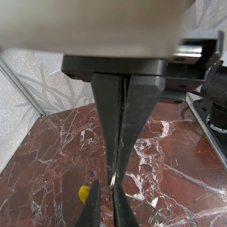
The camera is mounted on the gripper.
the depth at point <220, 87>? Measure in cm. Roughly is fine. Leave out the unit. 25
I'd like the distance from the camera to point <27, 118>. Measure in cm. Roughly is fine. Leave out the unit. 67
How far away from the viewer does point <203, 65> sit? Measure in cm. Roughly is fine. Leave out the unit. 8
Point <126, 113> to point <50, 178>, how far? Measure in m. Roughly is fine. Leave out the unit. 0.41
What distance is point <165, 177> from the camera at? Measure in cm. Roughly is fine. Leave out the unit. 30
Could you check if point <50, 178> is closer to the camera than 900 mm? yes
